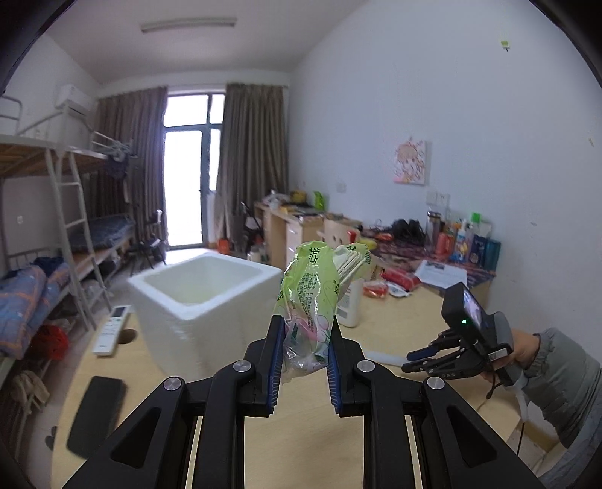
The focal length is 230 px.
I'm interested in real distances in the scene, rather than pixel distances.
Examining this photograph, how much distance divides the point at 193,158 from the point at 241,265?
3.638 meters

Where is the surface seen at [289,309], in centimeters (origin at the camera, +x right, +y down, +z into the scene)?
(-0.7, 2.5, 11.9)

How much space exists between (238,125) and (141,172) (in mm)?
1669

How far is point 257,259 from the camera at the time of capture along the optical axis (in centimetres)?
280.9

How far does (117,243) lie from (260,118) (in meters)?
2.814

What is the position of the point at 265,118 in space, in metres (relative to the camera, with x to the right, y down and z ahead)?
(-0.610, -2.320, 3.199)

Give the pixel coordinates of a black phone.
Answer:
[96,410]

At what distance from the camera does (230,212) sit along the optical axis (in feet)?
11.120

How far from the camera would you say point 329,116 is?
87.43 inches

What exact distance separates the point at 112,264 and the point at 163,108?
2.443 meters

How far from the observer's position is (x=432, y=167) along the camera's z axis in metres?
1.208

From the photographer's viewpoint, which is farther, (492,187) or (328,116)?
(328,116)

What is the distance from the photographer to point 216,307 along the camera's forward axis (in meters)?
0.229

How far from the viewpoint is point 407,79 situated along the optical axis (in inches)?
45.72

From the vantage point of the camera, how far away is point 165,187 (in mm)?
3097

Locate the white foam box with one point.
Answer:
[203,301]

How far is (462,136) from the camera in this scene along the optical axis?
0.949 meters

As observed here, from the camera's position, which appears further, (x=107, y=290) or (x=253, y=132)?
(x=253, y=132)

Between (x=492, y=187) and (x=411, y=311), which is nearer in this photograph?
(x=411, y=311)
